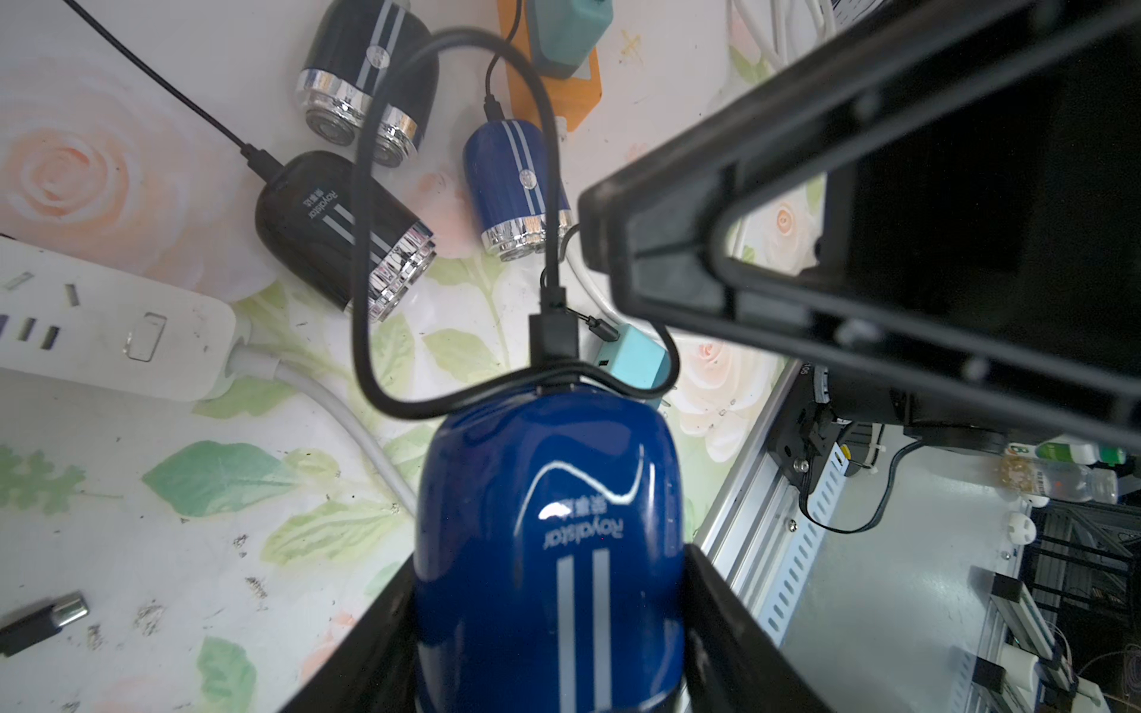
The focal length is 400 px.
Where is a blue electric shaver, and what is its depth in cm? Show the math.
Pixel: (550, 525)
Endpoints: (416, 551), (683, 549)
Size in the image = √((683 - 416)² + (551 - 549)²) = 267 px
Actual size ≈ 5.0 cm
Distance = focal length · actual size / size in the image = 400 · 5.0 / 267 = 7.5 cm
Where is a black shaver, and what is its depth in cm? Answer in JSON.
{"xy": [333, 229], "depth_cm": 17.7}
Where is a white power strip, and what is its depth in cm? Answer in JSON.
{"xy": [93, 321], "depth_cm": 14.5}
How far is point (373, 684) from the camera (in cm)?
5.7
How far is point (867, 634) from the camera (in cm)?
39.9
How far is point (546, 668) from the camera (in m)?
0.068
